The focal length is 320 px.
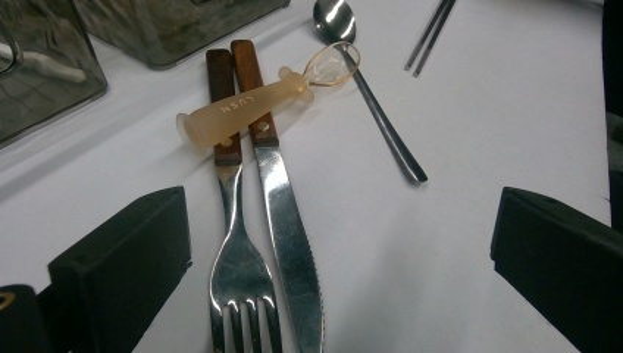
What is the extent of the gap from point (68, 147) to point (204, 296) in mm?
107

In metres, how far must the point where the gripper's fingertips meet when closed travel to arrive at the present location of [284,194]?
0.044

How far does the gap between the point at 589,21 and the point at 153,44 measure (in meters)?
0.437

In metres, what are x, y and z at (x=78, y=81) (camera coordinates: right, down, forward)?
(-0.125, -0.051, 0.169)

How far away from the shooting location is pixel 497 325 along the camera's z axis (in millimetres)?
127

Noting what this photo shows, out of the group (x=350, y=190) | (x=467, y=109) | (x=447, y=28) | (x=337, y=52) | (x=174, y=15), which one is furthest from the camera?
(x=447, y=28)

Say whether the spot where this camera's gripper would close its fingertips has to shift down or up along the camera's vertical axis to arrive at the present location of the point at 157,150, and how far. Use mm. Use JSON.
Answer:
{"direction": "up", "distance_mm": 21}

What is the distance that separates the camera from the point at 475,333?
12.4 centimetres

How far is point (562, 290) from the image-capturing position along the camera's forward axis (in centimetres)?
6.7

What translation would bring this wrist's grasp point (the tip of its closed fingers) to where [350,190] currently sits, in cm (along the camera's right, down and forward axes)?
(1.0, -0.1, 4.8)

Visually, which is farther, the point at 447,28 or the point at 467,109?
the point at 447,28

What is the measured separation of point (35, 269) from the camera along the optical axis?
120mm

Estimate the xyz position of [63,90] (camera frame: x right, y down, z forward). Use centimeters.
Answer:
(-12.9, -4.5, 16.5)

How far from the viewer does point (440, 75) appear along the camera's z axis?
9.48 inches

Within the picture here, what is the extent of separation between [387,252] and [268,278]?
0.054 meters

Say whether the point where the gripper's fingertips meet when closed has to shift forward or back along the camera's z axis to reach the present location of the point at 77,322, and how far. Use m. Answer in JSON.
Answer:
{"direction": "back", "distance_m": 0.059}

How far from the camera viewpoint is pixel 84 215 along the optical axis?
0.136 metres

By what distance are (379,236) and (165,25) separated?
17.2cm

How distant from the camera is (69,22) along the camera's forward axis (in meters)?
0.154

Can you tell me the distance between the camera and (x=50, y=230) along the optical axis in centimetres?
13.0

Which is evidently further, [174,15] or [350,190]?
[174,15]

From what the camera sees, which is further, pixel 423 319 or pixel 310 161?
pixel 310 161

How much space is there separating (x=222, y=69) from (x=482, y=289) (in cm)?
18.0

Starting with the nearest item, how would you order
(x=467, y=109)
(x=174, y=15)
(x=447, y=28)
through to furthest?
1. (x=174, y=15)
2. (x=467, y=109)
3. (x=447, y=28)

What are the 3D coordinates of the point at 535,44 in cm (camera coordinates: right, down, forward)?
(20.8, -12.3, 29.4)

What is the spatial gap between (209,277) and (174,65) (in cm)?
14.9

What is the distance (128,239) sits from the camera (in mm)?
63
